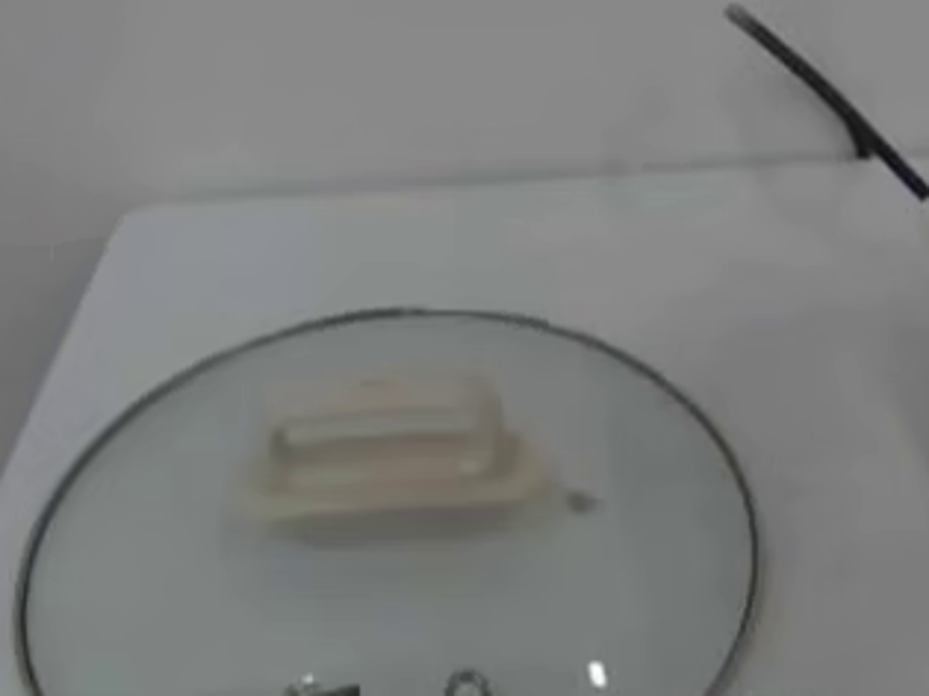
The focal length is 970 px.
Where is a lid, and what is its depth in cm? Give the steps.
Pixel: (414, 505)
Endpoints: (29, 561), (757, 547)
Span in pixels = √((757 - 29)² + (561 - 547)²) = 728 px
Physical span ≈ 27.9 cm
Distance from the camera = focal length × physical span / span in pixels = 970 × 27.9 / 728 = 37.2 cm
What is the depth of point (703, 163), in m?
0.59
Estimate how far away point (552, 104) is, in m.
0.56
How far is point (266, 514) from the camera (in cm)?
35.0
